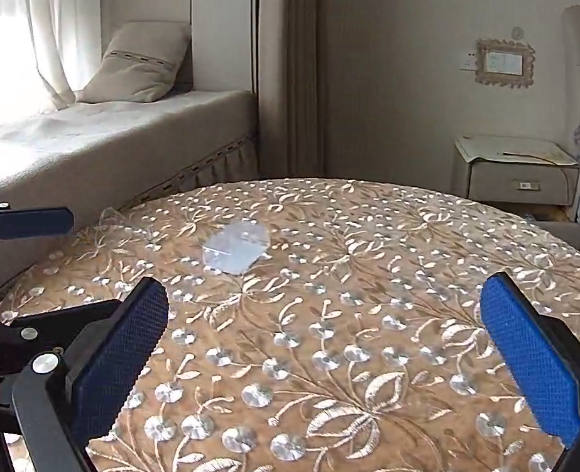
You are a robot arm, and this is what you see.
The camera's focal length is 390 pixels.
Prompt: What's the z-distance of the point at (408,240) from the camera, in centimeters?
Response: I'd estimate 51.7 centimeters.

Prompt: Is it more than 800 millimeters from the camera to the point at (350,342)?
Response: No.

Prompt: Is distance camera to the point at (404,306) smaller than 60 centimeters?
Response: Yes.

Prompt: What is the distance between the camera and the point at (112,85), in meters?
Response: Close to 1.186 meters.

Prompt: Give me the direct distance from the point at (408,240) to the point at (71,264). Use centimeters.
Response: Looks like 46.6 centimeters.

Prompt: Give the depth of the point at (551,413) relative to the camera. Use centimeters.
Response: It's about 6.6 centimeters away.

